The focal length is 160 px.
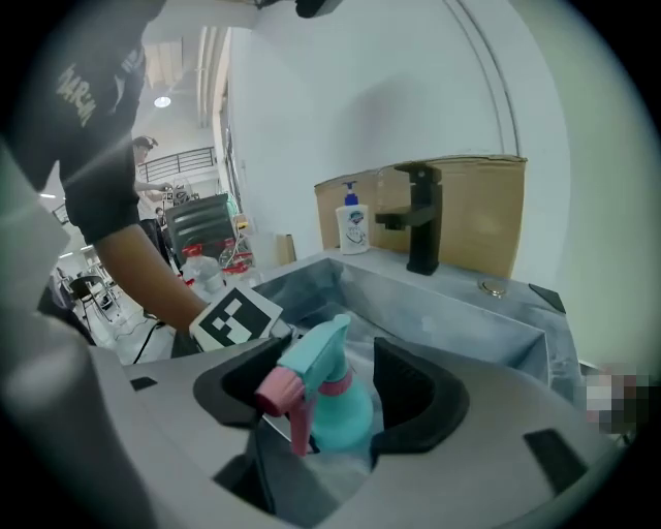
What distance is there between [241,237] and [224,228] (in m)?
0.187

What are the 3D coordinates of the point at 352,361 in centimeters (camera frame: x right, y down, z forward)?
(4.8, 18.6, 26.0)

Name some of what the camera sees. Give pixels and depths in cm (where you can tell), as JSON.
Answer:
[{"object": "soap pump bottle", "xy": [354, 221], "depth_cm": 35.0}, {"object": "black faucet", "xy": [418, 217], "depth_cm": 17.1}, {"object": "cardboard sheet", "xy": [475, 207]}]

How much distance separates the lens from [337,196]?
508mm

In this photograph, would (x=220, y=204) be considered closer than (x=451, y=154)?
No

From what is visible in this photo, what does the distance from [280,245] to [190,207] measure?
746 millimetres

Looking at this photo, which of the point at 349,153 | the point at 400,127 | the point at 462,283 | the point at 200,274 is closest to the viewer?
the point at 462,283

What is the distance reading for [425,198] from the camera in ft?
0.653

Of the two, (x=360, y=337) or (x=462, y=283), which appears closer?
(x=462, y=283)

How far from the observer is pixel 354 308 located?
0.375 meters

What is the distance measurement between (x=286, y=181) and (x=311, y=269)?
0.634 m

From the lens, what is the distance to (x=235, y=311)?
13.8cm

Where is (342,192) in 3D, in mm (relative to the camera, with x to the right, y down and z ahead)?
(49, -224, 478)

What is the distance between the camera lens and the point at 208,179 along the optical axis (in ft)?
13.323

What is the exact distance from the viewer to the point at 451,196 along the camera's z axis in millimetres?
234

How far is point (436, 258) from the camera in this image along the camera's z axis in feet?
0.789

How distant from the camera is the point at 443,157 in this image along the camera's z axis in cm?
22.6

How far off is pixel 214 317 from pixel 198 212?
1.240 meters
